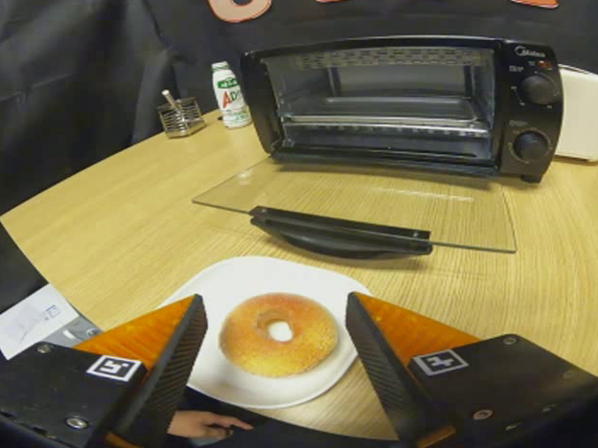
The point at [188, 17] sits 854 millimetres from the camera.
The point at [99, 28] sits 709 millimetres from the camera.
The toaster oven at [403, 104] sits 392 millimetres from the camera.
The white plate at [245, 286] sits 232 millimetres from the camera.
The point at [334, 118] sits 350 millimetres from the camera.
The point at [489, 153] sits 278 millimetres from the camera.
